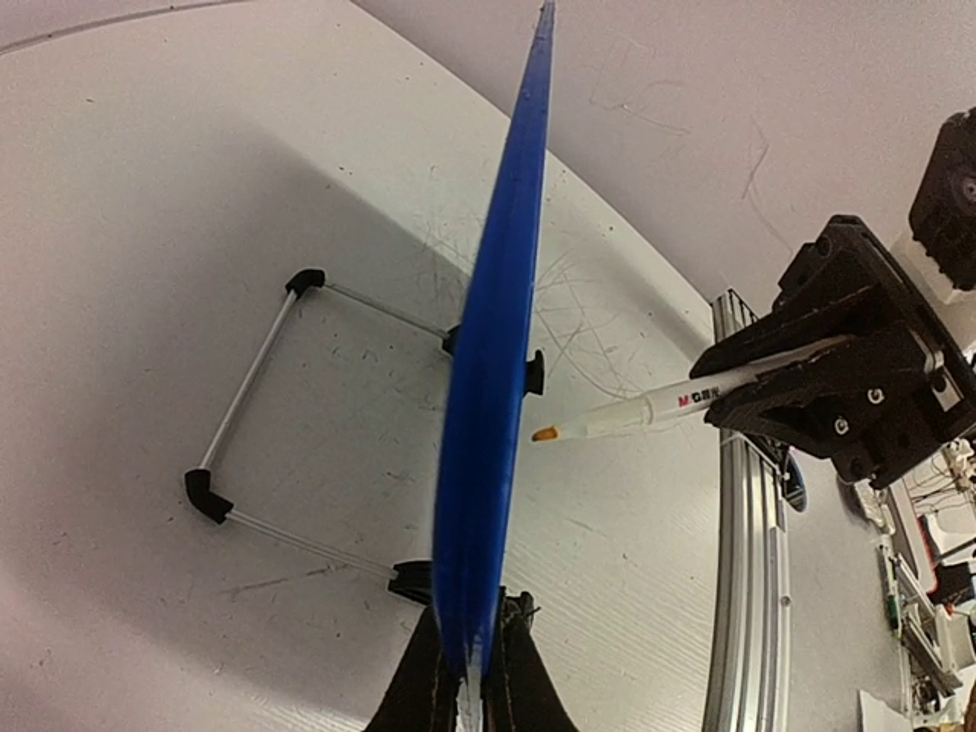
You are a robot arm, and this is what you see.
Query: Answer false or true: in the wrist camera view, the gripper is to the right of the marker @ <662, 404>.
Result: false
Query: Would the metal rail @ <748, 697> lead if the metal rail @ <748, 697> and the marker @ <662, 404> got reeled in toward the camera together?
Result: no
Query: Seen from the camera, would moving leftward make the gripper's sideways miss of the metal rail @ <748, 697> worse?
Result: yes
